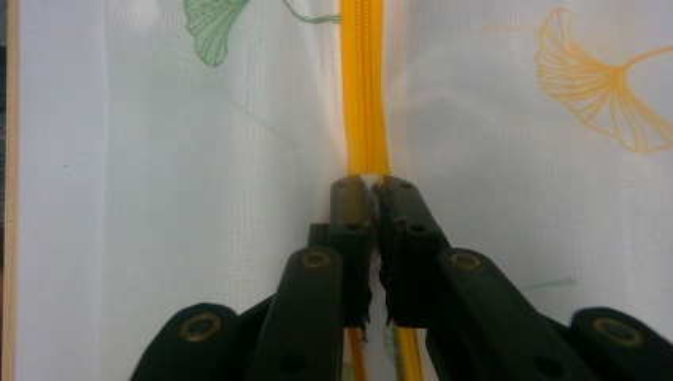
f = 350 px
How much distance lies between the surface at (603,157) and the slider seen at (370,180), point to point? Report lengths in centimetres. 8.8 centimetres
How far off is the slider seen at (370,180) from whoever took this picture? Report lengths in centimetres. 10.3 centimetres
What's the straight distance from the surface at (557,207) over to the surface at (180,211)? Report lengths in centimetres. 13.2 centimetres
